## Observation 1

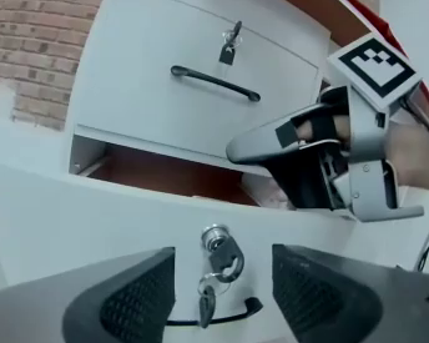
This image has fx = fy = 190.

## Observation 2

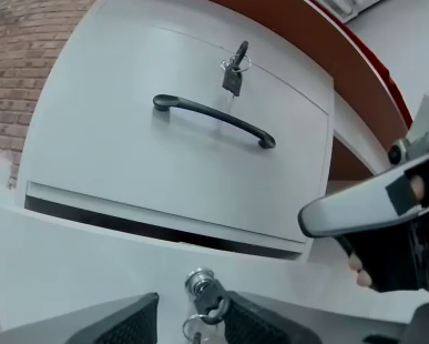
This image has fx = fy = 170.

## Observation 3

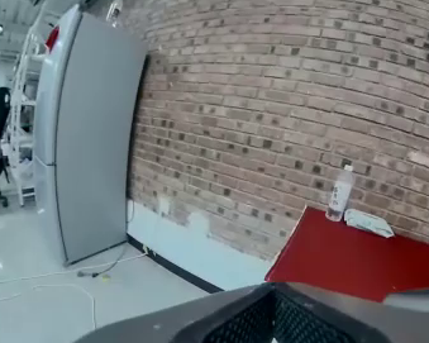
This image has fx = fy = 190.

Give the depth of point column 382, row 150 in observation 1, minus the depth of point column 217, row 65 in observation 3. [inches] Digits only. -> -35.4
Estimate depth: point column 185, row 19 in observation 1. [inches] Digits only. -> 7.0
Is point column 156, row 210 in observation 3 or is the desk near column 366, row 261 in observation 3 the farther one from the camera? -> point column 156, row 210 in observation 3
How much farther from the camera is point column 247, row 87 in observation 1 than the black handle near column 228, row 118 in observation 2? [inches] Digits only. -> 3.3
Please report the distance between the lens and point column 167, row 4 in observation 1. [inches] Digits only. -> 6.6
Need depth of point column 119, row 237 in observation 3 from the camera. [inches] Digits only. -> 56.8
